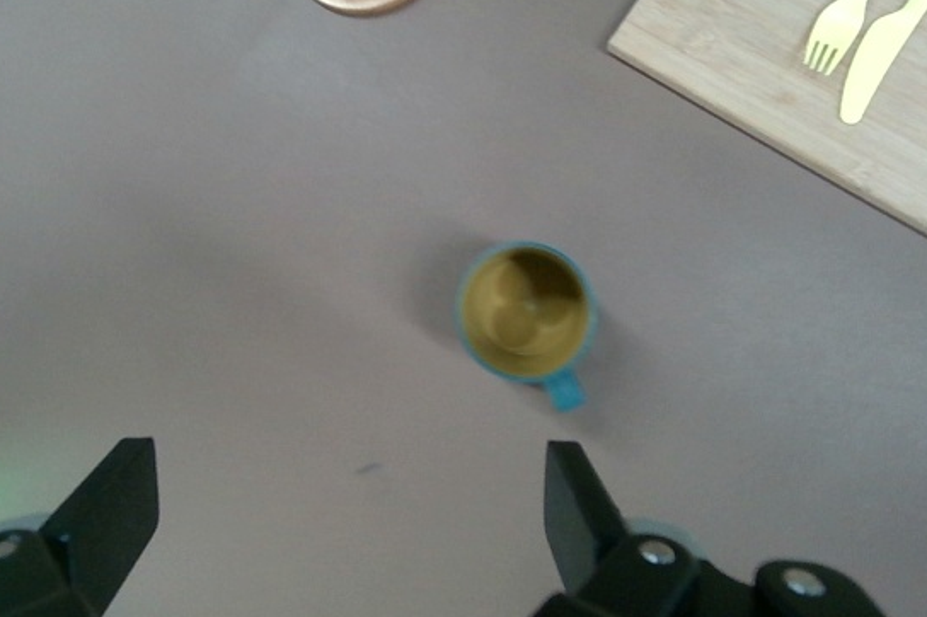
Is the dark teal cup at pixel column 529, row 309 less than 50 cm from where the fingers end? Yes or no? Answer: yes
How far left or right of the fingertips is the bamboo cutting board at pixel column 747, row 0? Answer: 26 cm to the right
tcp to the bamboo cutting board at pixel column 747, row 0 along the approach axis, how far Answer: 31 cm
In the gripper's own frame, where vertically is the bamboo cutting board at pixel column 747, row 0 compared with the gripper's line of pointing? Answer: 19 cm up
